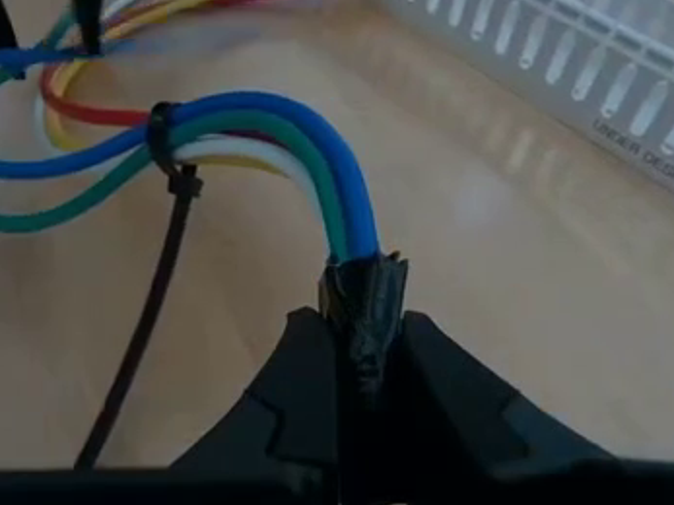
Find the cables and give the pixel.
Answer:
(127, 136)

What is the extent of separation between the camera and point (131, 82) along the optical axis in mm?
286

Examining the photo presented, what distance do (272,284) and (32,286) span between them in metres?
0.08

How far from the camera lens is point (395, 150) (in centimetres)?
28.1

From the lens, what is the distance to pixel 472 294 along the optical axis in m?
0.23

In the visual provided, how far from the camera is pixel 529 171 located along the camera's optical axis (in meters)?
0.28

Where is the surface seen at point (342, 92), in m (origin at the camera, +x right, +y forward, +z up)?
(0.003, 0.307, 0.078)

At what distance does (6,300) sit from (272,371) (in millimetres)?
151

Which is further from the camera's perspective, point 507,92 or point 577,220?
point 507,92

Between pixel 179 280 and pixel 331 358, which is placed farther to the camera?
pixel 179 280

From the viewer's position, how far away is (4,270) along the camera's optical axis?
0.20 metres

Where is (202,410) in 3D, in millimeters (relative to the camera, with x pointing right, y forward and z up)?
(-39, 180, -45)

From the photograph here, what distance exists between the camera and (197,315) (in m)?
0.20

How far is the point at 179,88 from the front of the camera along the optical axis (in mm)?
291

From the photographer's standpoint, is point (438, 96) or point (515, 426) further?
point (438, 96)

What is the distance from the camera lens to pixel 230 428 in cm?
6.7

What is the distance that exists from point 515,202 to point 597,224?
0.03m

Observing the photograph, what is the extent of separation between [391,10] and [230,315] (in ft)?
0.79
